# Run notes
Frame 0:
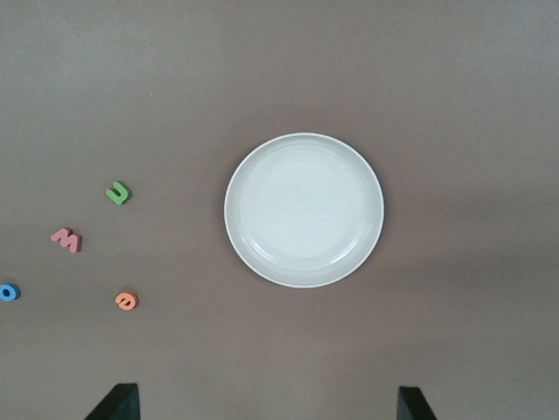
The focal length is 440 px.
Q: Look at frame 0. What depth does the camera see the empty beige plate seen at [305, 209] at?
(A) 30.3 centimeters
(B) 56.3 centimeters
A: (B) 56.3 centimeters
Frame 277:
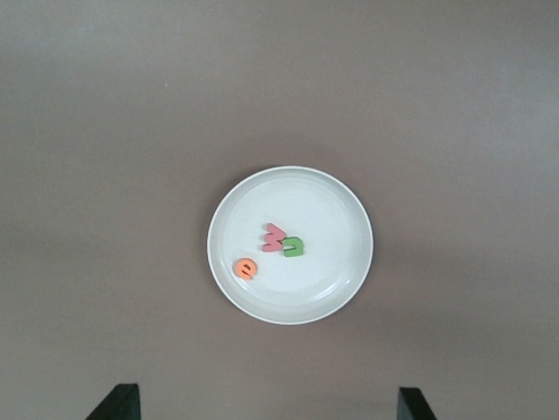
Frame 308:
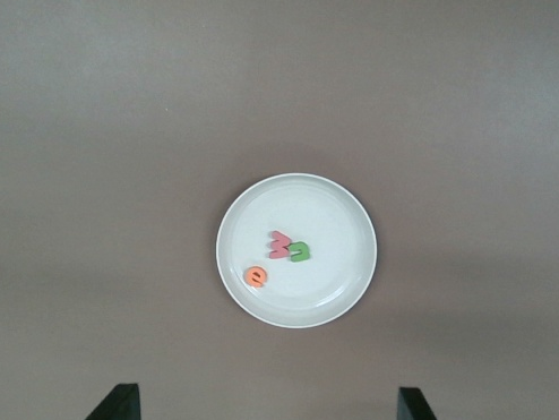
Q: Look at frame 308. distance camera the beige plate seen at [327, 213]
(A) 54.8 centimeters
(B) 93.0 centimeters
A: (A) 54.8 centimeters
